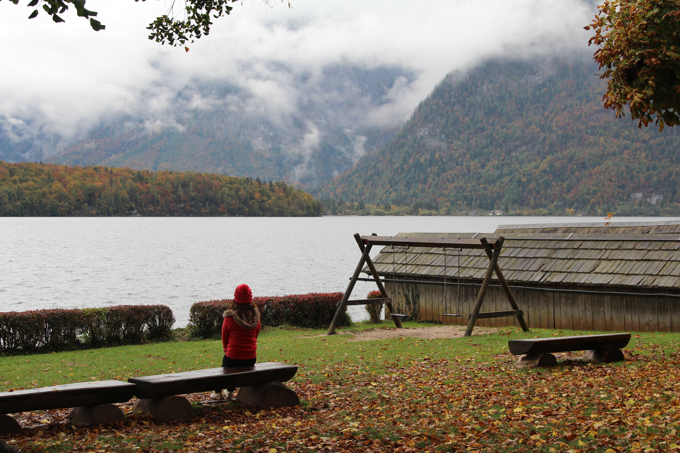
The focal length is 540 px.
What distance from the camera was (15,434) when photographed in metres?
5.84

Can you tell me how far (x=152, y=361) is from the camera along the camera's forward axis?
12031 mm

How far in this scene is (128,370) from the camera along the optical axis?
10.9 metres

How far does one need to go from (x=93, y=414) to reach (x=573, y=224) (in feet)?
51.8

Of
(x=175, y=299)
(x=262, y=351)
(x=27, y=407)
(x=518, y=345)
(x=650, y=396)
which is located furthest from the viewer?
(x=175, y=299)

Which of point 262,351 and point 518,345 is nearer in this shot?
point 518,345

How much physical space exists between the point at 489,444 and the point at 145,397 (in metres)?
3.98

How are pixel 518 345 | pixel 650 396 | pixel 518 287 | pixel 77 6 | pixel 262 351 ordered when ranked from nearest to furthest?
pixel 77 6 < pixel 650 396 < pixel 518 345 < pixel 262 351 < pixel 518 287

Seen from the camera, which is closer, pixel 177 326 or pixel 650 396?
pixel 650 396

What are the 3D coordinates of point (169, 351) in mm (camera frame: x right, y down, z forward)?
(-4327, 3167, 13711)

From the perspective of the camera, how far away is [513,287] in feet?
54.7

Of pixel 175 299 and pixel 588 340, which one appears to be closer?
pixel 588 340

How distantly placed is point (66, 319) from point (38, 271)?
3867 centimetres

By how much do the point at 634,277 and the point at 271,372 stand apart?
445 inches

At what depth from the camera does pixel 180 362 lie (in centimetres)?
1188

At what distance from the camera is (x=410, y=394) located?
7.96 metres

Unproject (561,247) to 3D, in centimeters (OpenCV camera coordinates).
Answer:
(678, 63, 1655)

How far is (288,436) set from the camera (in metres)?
6.00

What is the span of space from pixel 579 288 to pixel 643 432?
34.2 feet

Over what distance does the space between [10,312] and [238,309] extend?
914 centimetres

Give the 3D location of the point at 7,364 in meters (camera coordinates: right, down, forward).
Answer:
(-7.46, 3.10, 12.12)

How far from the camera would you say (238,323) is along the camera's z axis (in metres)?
7.44

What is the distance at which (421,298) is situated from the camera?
19031mm
